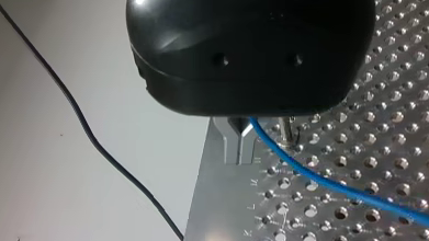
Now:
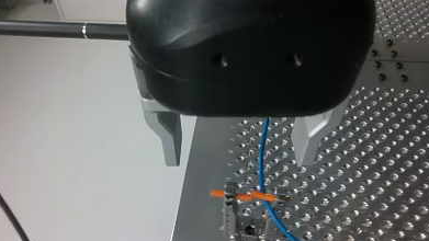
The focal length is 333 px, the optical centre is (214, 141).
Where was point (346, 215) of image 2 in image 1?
[418, 50]
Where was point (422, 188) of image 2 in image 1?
out of view
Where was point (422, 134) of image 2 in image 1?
out of view
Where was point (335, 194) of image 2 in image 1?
[405, 30]
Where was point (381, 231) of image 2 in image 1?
out of view
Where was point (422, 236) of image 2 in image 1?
out of view
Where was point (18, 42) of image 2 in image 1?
out of view
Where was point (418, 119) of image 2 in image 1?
out of view
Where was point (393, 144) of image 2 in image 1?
out of view
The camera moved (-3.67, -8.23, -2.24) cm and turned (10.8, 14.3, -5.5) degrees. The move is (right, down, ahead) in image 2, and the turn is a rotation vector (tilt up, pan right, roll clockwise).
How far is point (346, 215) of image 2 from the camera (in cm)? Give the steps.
In image 1: (418, 50)
Lens distortion: small
Corrected for the turn = (418, 50) rotated by (-10.8, -14.3, 5.5) degrees = (317, 135)
Parallax in y = 135 - 215 = -80 px
Pixels from centre = 135 - 141 = -6 px
Depth = (focal length * move down - pixels from centre * move ahead) / parallax = (333 * (-8.23) - (-6) * (-2.24)) / (-80) = (-2740.59 - 13.44) / (-80) = -2754.03 / (-80) = 34.4 cm
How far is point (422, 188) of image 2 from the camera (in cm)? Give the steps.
In image 1: out of view, so can't triangulate
Estimated depth ~ 36.4 cm
